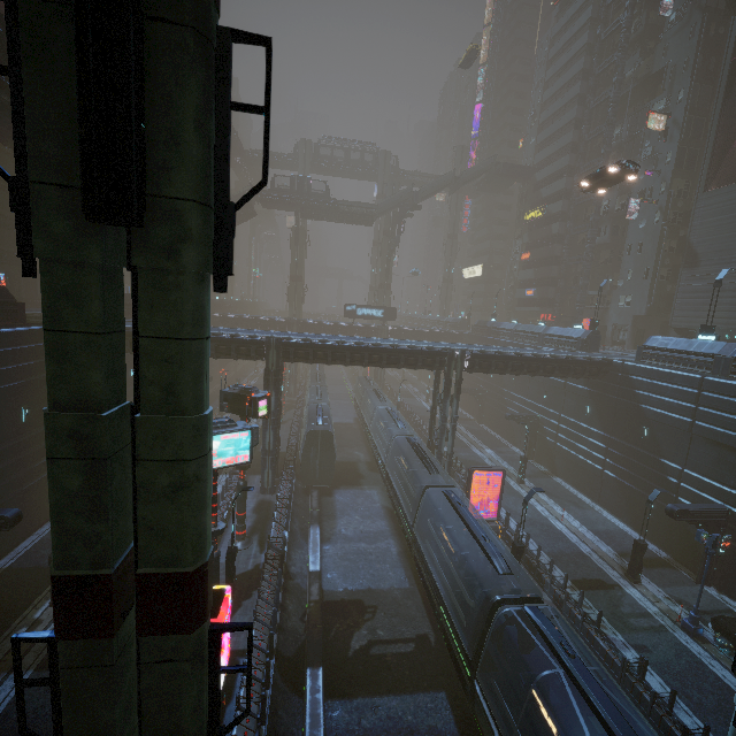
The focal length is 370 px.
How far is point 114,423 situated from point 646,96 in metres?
64.3

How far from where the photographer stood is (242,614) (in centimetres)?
1705

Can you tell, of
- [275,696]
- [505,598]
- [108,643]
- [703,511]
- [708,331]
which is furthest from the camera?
[708,331]

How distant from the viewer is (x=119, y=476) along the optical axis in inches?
219

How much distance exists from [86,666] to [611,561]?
27209 mm

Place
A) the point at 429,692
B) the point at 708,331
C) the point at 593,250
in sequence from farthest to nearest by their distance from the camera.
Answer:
the point at 593,250, the point at 708,331, the point at 429,692

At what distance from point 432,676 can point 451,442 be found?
1567cm

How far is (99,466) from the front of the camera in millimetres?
5211

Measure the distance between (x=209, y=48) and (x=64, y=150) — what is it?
222 cm

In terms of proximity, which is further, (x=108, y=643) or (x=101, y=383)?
(x=108, y=643)

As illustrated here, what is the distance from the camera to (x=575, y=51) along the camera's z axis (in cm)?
5050

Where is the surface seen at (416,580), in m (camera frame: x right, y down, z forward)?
(2.88, 12.50, 21.67)

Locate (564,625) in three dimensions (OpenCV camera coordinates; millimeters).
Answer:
(9549, 12517, 17922)

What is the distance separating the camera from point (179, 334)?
201 inches

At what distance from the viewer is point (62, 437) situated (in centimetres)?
508

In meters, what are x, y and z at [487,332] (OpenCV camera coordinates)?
(16.91, -4.98, 52.28)

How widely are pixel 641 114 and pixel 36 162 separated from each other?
5948 centimetres

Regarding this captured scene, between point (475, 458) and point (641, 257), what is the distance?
2997cm

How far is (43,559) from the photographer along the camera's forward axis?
63.9 feet

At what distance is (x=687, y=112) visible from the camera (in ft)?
124

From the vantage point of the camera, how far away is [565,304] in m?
54.2

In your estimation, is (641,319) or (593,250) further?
(593,250)

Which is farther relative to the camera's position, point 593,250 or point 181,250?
point 593,250
